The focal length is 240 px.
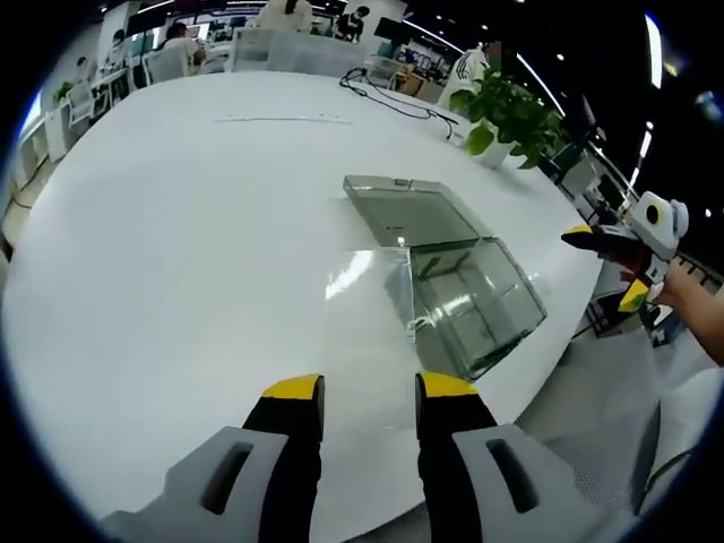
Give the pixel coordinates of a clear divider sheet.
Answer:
[364,327]

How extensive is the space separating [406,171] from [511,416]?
384 mm

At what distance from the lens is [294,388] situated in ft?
0.287

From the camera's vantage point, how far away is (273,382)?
14.0cm

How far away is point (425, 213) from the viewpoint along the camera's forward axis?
27.5 centimetres

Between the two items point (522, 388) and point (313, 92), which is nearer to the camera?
point (522, 388)

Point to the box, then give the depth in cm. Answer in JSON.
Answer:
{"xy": [465, 306], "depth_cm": 24.0}

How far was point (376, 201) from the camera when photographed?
0.822 feet

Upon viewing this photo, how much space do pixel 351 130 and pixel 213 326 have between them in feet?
1.390

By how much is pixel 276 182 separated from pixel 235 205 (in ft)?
0.199

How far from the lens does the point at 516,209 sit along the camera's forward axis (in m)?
0.489

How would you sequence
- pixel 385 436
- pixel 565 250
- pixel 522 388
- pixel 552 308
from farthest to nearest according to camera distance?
pixel 565 250 → pixel 552 308 → pixel 522 388 → pixel 385 436

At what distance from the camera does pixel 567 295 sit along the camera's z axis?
1.180 ft

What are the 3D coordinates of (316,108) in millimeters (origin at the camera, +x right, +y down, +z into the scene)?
(-118, -375, 449)

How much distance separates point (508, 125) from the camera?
1.529ft

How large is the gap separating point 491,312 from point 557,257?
37.9 cm

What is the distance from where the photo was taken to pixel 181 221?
0.594 feet

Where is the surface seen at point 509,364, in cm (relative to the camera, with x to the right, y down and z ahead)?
(15.6, 10.4, 21.4)
